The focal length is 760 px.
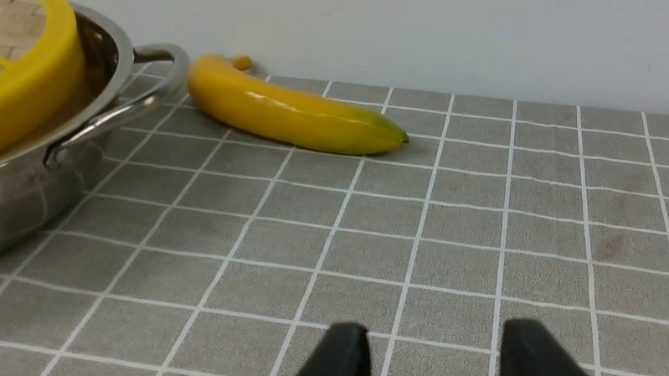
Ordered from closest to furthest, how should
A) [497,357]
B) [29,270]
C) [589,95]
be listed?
[497,357] < [29,270] < [589,95]

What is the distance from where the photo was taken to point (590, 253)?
0.39 m

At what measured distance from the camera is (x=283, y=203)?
0.44m

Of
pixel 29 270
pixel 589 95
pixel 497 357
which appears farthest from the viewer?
pixel 589 95

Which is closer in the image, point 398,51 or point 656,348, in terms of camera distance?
point 656,348

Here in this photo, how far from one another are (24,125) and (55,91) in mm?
26

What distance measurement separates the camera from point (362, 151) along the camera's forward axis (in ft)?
1.57

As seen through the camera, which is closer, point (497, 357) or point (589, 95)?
point (497, 357)

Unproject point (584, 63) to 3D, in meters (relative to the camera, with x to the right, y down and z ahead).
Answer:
(0.179, -0.090, 0.530)

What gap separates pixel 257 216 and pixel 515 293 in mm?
152

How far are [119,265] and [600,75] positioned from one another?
350 millimetres

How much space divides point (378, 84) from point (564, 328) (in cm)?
28.4

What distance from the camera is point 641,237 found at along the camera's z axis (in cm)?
40.0

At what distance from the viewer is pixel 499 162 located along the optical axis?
1.542ft

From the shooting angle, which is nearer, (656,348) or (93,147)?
(656,348)

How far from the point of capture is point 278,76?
59.5 cm

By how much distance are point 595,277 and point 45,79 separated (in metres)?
0.29

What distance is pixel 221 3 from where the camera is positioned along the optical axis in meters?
0.57

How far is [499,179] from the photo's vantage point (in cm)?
45.4

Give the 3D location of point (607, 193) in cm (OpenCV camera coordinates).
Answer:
(16.1, 0.4, 43.6)

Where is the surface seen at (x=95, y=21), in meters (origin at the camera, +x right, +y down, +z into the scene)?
(-0.134, -0.094, 0.446)

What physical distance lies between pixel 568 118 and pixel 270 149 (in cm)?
20.8

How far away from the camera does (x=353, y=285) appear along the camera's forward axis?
37.7 centimetres
